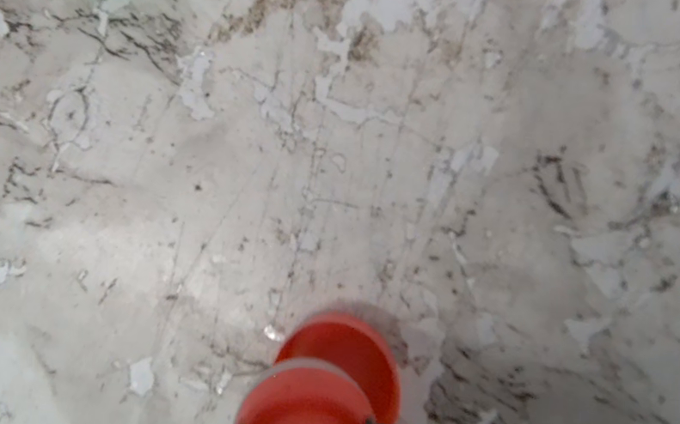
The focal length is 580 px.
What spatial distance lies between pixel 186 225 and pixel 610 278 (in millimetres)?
88

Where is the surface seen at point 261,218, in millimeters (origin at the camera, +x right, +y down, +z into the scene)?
(-18, 1, 127)

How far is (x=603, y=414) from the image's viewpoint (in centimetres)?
12.3

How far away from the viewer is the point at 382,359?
0.12 m

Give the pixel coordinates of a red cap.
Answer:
(359, 355)

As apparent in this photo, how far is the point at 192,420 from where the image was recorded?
0.431 feet

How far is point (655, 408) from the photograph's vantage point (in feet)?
0.40

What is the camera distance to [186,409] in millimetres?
131

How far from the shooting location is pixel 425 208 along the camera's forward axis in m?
0.12

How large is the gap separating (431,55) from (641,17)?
0.04 metres

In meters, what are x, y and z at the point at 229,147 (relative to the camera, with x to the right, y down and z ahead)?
(-0.025, -0.014, 0.126)

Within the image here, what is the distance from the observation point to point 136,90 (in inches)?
5.01

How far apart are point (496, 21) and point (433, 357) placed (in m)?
0.07

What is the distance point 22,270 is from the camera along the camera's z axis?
0.13m
